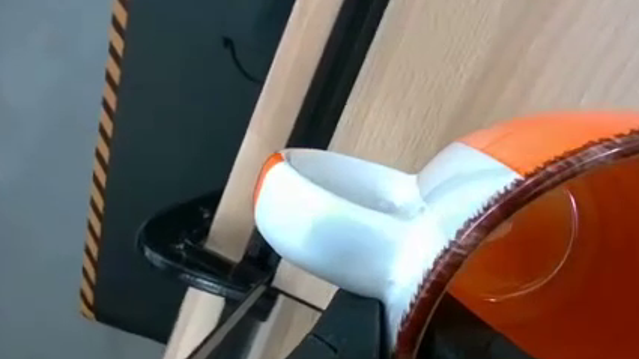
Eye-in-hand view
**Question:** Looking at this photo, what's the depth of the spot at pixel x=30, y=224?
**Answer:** 1.311 m.

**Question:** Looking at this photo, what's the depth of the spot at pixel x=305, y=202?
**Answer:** 0.092 m.

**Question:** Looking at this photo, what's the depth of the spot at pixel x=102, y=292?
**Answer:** 1.226 m.

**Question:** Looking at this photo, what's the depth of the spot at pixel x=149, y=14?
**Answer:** 1.107 m.

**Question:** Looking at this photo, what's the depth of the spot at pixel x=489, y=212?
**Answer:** 0.070 m.

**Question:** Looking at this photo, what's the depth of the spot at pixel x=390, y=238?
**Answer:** 0.087 m.

